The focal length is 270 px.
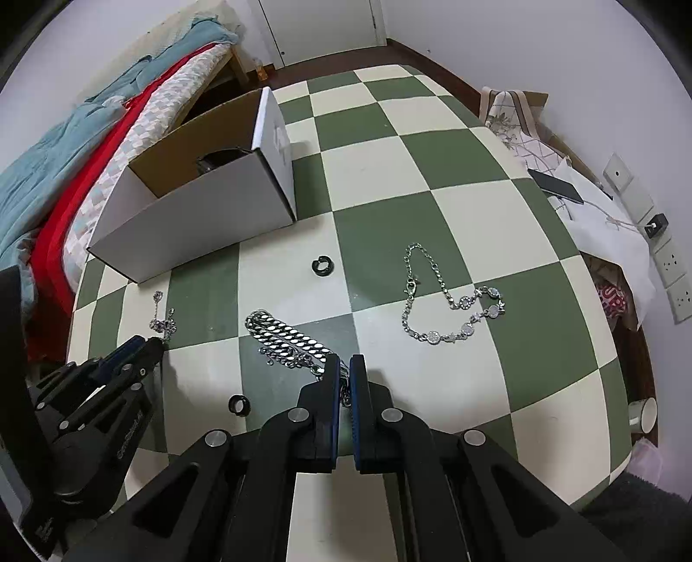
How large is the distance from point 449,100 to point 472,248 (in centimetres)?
22.0

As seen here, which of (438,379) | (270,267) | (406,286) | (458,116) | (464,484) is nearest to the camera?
(464,484)

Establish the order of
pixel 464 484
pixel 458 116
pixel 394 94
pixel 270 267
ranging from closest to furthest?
pixel 464 484, pixel 270 267, pixel 458 116, pixel 394 94

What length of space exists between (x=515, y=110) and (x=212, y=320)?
0.807 metres

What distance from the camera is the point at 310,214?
194 millimetres

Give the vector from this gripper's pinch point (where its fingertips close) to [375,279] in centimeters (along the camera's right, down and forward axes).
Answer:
(1.8, -4.5, 3.4)

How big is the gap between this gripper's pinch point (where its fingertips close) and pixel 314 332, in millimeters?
36

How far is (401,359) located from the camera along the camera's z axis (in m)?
0.141

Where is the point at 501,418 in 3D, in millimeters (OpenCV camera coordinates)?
(86, 68, 116)

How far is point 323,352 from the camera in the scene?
0.150m

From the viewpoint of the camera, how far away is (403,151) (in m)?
0.207

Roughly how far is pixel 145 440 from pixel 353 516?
0.167 m

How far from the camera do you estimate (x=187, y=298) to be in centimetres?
18.6

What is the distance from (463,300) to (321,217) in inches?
4.52

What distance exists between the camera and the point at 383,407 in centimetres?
8.1

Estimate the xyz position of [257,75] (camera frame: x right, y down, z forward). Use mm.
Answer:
(-691, -1736, 1511)

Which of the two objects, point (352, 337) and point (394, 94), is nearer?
point (352, 337)

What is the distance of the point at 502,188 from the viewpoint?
0.571ft

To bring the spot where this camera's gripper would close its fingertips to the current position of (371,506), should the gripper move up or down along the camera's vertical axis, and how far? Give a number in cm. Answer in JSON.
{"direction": "down", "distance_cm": 7.8}

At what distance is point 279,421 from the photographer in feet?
0.228

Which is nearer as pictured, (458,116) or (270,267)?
(270,267)

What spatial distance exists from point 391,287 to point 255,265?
0.319 feet

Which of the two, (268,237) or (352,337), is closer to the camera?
(352,337)

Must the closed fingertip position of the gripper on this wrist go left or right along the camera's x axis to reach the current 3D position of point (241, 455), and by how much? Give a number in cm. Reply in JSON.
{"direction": "left", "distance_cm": 2.9}

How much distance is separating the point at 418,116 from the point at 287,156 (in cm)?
14.5

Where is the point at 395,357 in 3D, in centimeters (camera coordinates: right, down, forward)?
(2.8, 3.5, 14.2)

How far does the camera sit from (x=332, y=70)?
1310 mm
